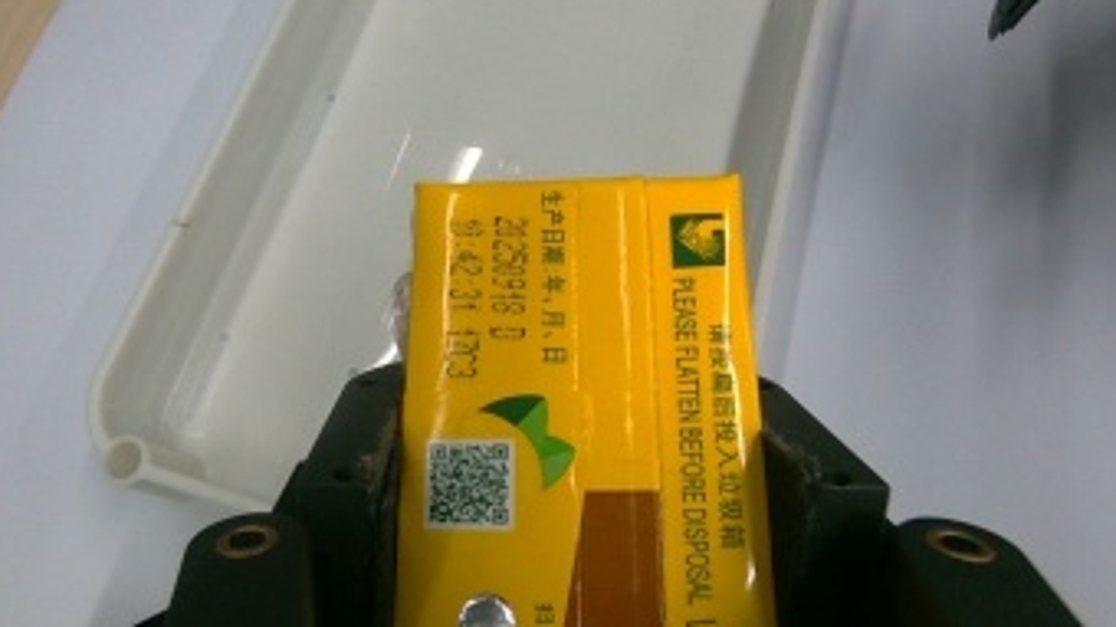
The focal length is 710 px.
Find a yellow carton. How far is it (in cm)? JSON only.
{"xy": [585, 618], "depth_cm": 7.9}
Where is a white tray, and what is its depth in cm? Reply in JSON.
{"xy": [431, 80], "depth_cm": 30.8}
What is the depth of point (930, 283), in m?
0.258
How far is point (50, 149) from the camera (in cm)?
31.7
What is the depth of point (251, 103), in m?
0.272
